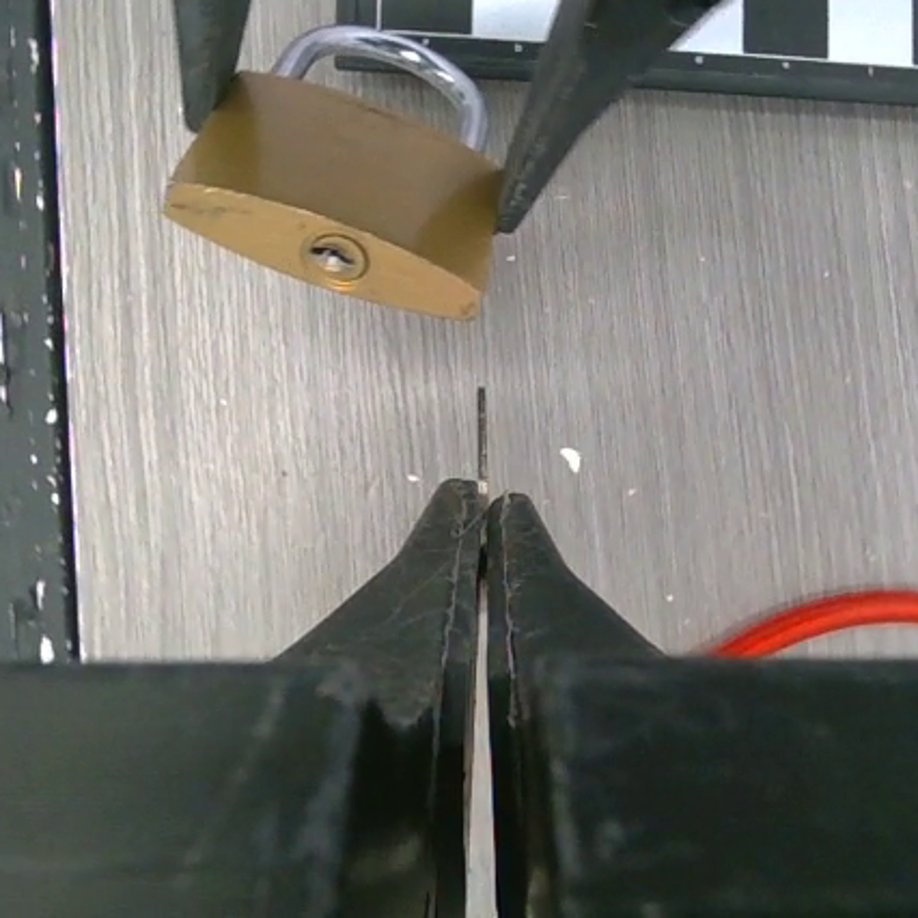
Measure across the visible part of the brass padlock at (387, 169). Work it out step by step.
Actual span ≈ 6.4 cm
Edges: (214, 112), (496, 206)
Span in the image = √((496 - 214)² + (206 - 112)²) = 297 px
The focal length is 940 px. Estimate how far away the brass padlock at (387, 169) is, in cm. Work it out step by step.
Depth = focal length × actual span / span in the image = 940 × 6.4 / 297 = 20.3 cm
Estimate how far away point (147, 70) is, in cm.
36.0
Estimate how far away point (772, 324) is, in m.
0.382
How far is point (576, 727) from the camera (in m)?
0.036
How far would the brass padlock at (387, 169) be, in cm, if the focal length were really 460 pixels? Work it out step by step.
Depth = focal length × actual span / span in the image = 460 × 6.4 / 297 = 9.9 cm
